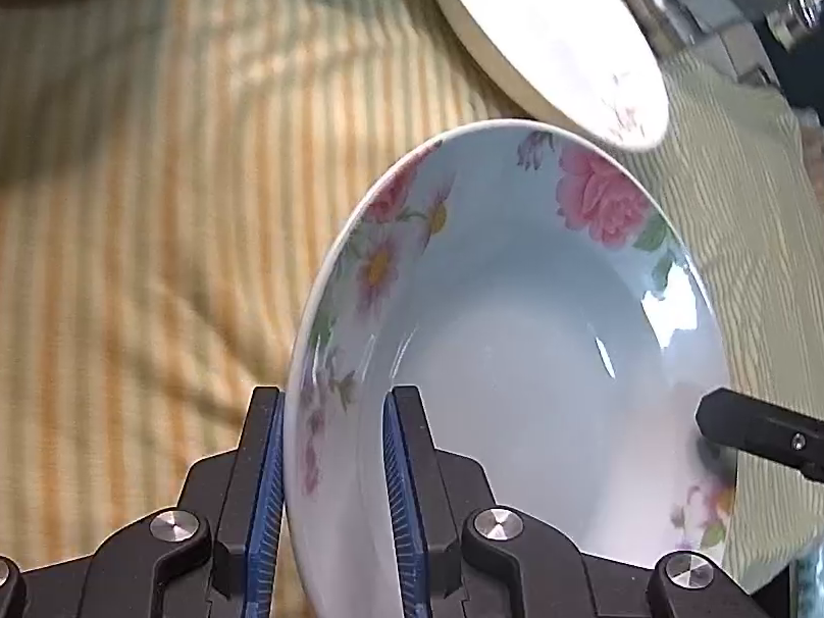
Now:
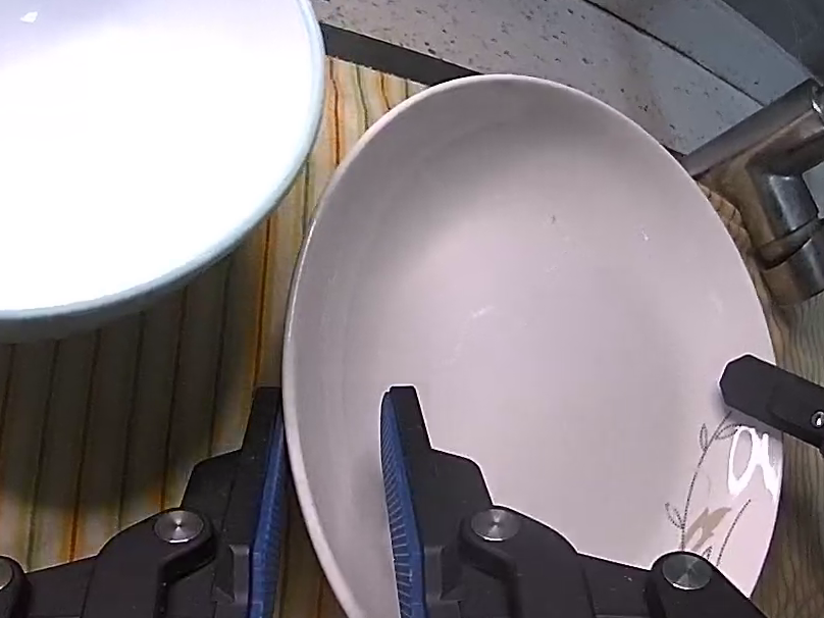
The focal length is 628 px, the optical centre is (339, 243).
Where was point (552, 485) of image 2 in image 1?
[544, 71]
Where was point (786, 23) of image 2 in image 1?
out of view
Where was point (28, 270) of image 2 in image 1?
out of view
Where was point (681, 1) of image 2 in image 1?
out of view
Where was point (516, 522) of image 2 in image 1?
on the gripper
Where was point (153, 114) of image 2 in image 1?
out of view
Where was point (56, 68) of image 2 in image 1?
out of view
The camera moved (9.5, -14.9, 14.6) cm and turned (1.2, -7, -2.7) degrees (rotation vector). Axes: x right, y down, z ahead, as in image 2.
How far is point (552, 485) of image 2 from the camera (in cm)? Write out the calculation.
Match in image 1: (544, 71)
Lens distortion: too large to triangulate
Estimated depth: about 16.0 cm
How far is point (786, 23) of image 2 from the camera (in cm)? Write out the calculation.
Match in image 1: out of view, so can't triangulate
Estimated depth: about 33.9 cm
